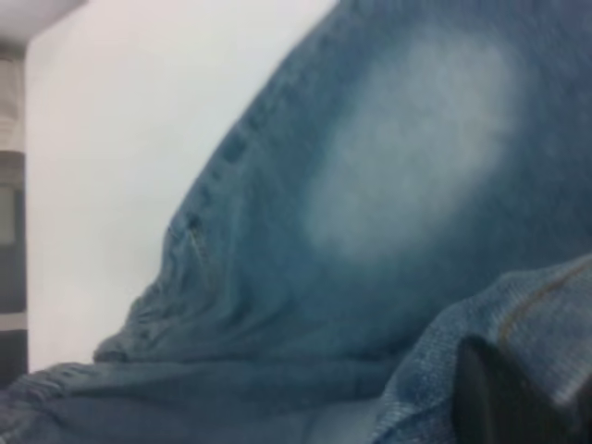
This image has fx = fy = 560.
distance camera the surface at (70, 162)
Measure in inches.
27.0 in
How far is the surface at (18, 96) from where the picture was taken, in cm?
90.8 cm
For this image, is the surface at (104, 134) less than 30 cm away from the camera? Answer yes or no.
no
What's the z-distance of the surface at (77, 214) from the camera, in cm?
67.3 cm
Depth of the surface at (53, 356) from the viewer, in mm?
731 mm
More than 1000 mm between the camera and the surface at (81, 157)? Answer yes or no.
no
